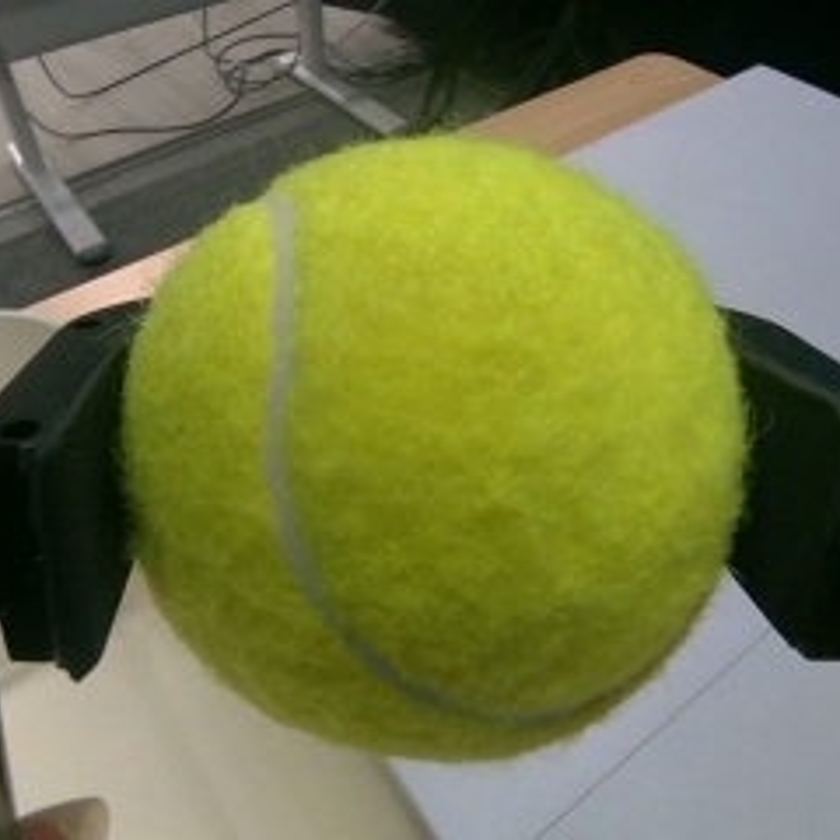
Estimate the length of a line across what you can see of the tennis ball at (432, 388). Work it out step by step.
True size ≈ 5.3 cm
Opposite edges: (432, 138), (432, 757)
Apparent size = 757 - 138 = 619 px
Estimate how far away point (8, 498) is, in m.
0.074
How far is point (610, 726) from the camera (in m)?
0.277
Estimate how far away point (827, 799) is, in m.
0.259
